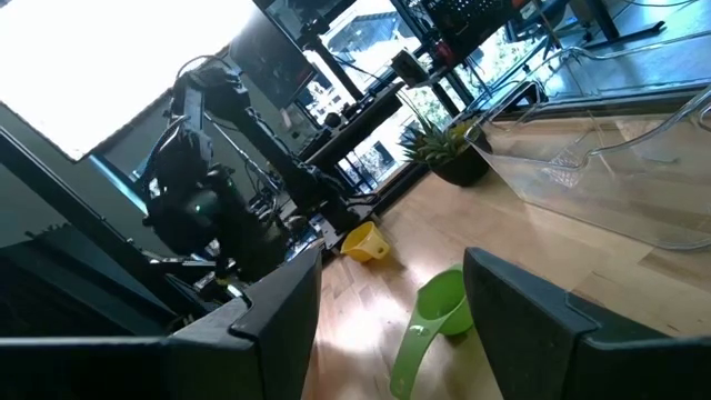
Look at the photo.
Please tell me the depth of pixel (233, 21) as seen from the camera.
1.500 meters.
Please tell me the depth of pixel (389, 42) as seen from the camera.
3.289 meters.
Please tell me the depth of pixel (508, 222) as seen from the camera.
0.436 meters.
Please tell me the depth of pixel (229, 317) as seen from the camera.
0.065 meters.
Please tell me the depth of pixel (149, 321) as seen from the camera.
2.782 meters.
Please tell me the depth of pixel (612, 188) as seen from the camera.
0.283 meters.
